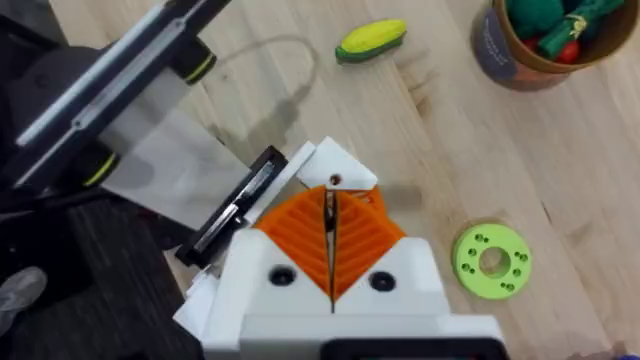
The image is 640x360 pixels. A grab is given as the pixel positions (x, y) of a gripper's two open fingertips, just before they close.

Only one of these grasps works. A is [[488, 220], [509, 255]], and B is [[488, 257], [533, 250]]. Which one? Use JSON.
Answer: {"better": "B", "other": "finger_hits_object"}

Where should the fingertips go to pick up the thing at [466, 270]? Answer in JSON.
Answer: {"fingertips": [[490, 256], [508, 219]]}

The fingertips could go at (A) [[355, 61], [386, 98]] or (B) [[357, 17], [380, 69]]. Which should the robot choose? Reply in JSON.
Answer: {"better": "B", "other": "finger_hits_object"}

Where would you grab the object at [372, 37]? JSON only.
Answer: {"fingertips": [[359, 22], [377, 64]]}

